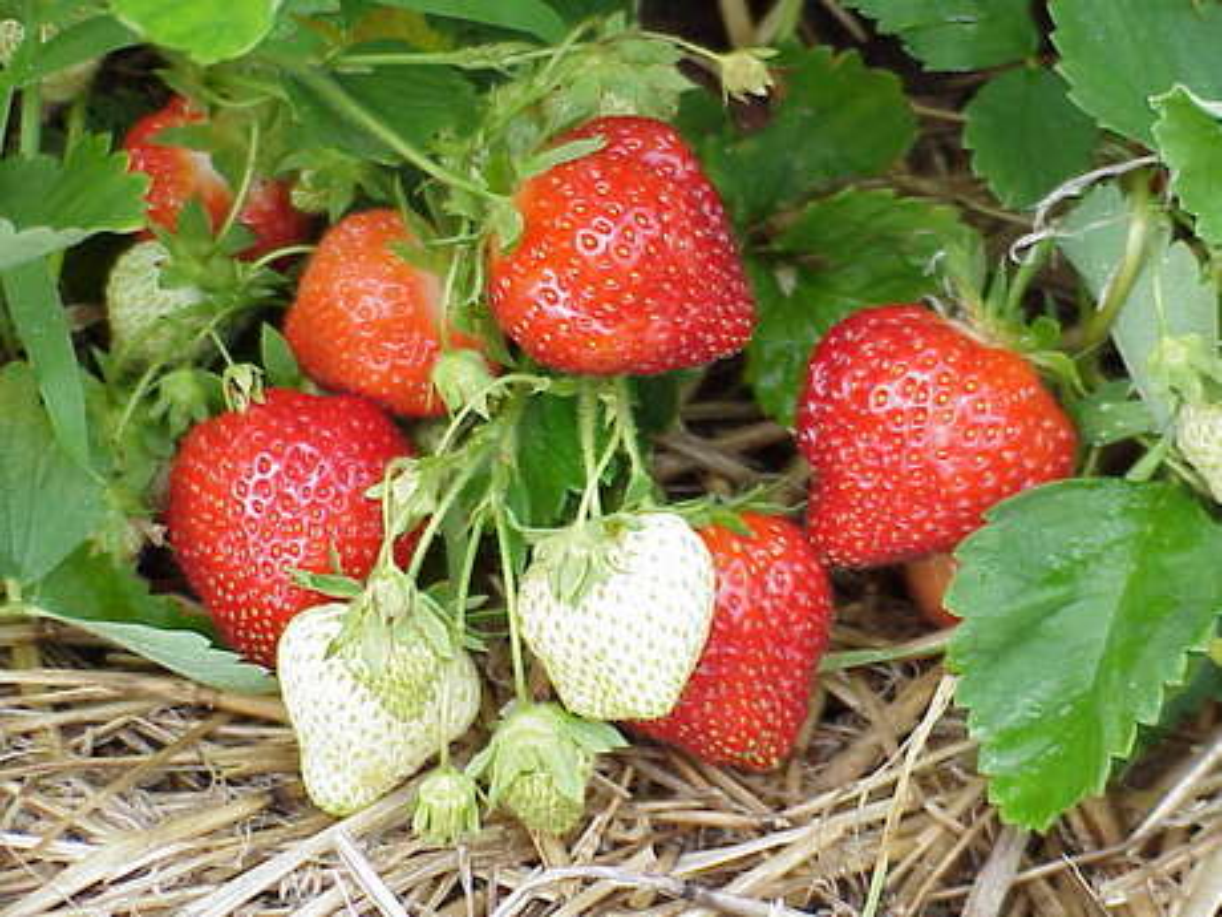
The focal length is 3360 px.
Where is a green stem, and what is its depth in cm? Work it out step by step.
Position in the image: (386, 134)
Edges: (293, 70), (500, 200)
Apparent size = sqrt((500 - 293)^2 + (200 - 70)^2) = 244 px
Actual size: about 3.3 cm
Distance from the camera = focal length * actual size / apparent size = 3360 * 3.3 / 244 = 45.4 cm
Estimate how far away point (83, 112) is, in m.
0.503
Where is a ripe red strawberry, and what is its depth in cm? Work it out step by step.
Position in the image: (917, 434)
Edges: (811, 479), (1042, 386)
Apparent size = sqrt((1042 - 811)^2 + (479 - 386)^2) = 249 px
Actual size: about 3.4 cm
Distance from the camera = focal length * actual size / apparent size = 3360 * 3.4 / 249 = 45.9 cm
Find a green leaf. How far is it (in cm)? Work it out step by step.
Position in the image: (142, 623)
Edges: (51, 575), (274, 689)
Apparent size = sqrt((274 - 51)^2 + (689 - 575)^2) = 250 px
Actual size: about 3.5 cm
Distance from the camera = focal length * actual size / apparent size = 3360 * 3.5 / 250 = 47.0 cm
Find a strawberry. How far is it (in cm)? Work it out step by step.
Position in the image: (277, 506)
Edges: (211, 612), (349, 397)
Apparent size = sqrt((349 - 211)^2 + (612 - 397)^2) = 255 px
Actual size: about 3.6 cm
Distance from the camera = focal length * actual size / apparent size = 3360 * 3.6 / 255 = 47.4 cm
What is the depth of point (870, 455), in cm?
46.4
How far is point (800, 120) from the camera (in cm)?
51.8
